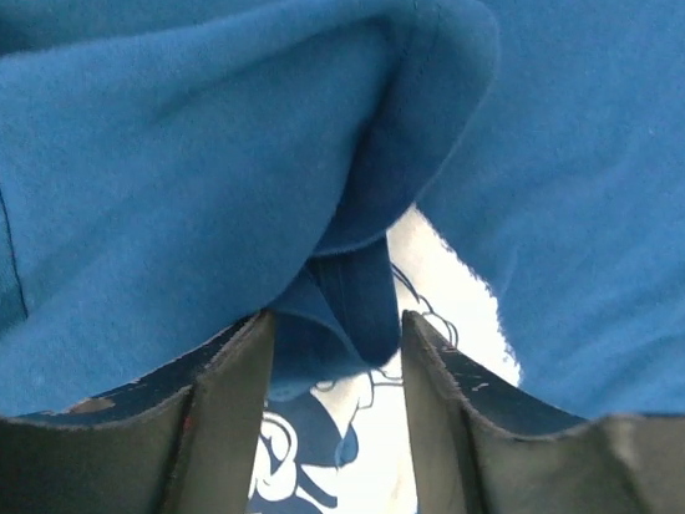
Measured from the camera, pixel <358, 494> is 18.5 cm away.
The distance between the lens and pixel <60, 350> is 11.8 cm.
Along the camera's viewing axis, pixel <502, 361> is 19.5 cm out.
